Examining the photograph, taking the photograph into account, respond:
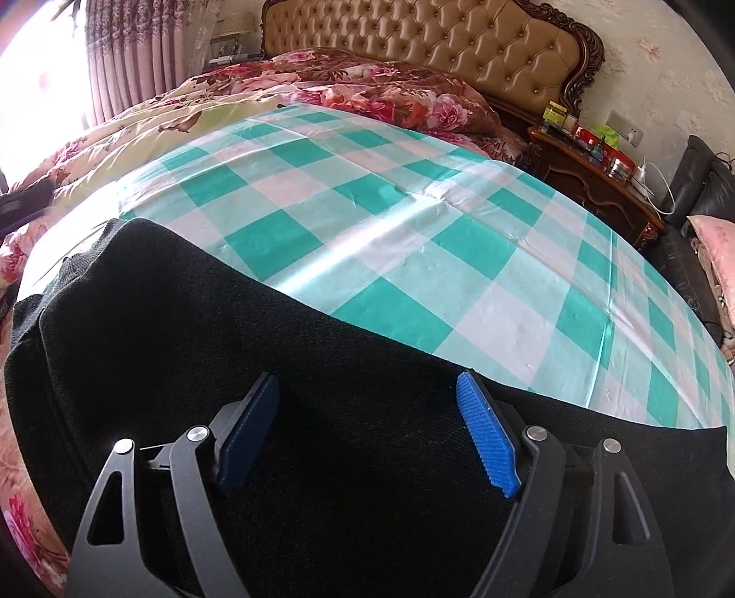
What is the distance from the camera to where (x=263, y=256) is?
0.185 metres

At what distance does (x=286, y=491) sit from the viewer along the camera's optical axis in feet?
0.286

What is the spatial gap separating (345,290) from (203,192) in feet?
0.602

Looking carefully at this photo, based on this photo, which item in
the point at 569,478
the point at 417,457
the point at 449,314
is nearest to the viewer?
the point at 569,478

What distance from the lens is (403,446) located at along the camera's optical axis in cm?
10.0

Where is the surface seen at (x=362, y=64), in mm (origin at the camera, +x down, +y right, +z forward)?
(-1002, -29, 867)

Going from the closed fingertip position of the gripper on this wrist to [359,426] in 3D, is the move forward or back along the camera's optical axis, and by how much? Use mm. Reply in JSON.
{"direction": "back", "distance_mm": 26}

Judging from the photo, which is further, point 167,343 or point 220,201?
point 220,201

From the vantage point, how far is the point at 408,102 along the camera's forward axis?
0.575 meters

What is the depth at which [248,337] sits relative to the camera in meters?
0.116

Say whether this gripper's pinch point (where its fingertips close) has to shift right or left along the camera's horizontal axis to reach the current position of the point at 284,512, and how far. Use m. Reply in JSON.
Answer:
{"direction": "left", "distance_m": 0.033}

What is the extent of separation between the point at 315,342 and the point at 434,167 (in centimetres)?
28.8

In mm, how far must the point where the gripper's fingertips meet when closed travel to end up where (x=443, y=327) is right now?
56

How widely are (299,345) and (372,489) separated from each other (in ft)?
0.214

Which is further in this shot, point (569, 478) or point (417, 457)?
point (417, 457)

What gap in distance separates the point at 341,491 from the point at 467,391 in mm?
61

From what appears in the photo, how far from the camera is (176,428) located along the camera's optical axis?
9.4 centimetres

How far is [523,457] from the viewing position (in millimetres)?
61

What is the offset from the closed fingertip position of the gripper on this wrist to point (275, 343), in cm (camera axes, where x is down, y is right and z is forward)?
(-2.1, -4.1, -1.4)

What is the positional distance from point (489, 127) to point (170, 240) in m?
0.967

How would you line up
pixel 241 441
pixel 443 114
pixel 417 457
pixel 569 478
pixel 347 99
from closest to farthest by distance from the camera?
pixel 569 478, pixel 241 441, pixel 417 457, pixel 347 99, pixel 443 114

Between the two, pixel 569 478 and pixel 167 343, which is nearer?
pixel 569 478

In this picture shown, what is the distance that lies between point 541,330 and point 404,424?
0.120 metres

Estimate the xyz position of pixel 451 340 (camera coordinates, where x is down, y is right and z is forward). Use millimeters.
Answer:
(19, 46, 154)

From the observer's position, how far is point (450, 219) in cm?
23.0

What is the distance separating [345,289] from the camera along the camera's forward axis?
17.0 centimetres

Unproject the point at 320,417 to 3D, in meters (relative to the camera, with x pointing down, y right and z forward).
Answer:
(0.043, -0.019, 0.104)
